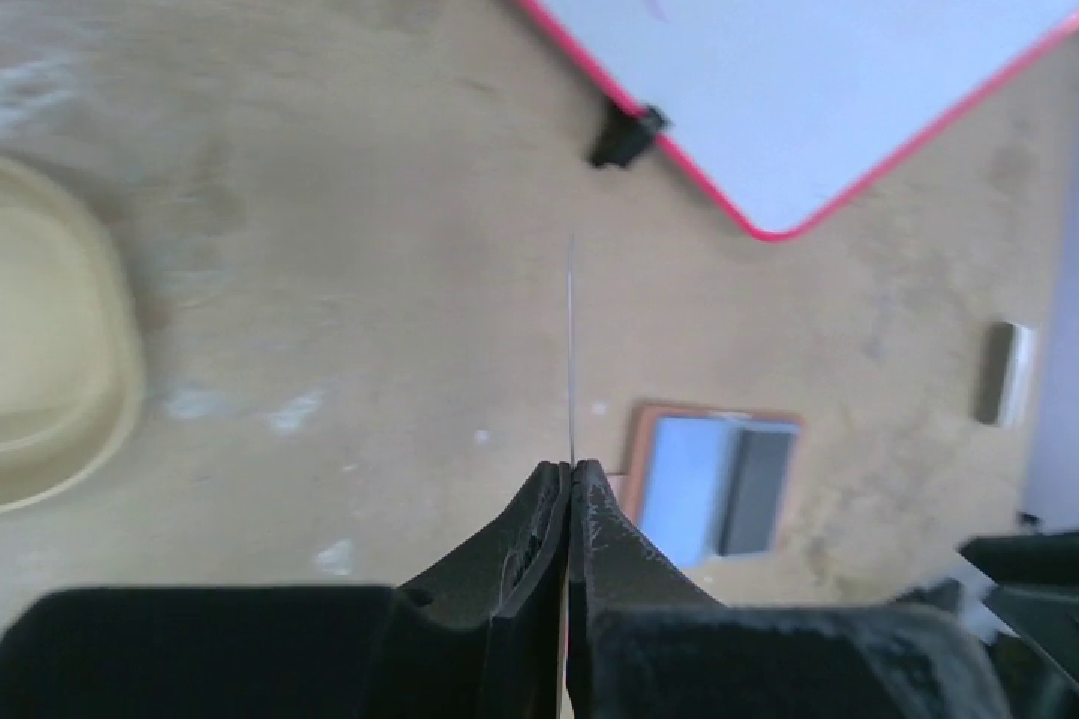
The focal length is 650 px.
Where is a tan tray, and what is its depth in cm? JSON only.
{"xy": [51, 351], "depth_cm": 21.4}
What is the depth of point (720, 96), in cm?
29.9
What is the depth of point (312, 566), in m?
0.280
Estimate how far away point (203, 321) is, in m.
0.239
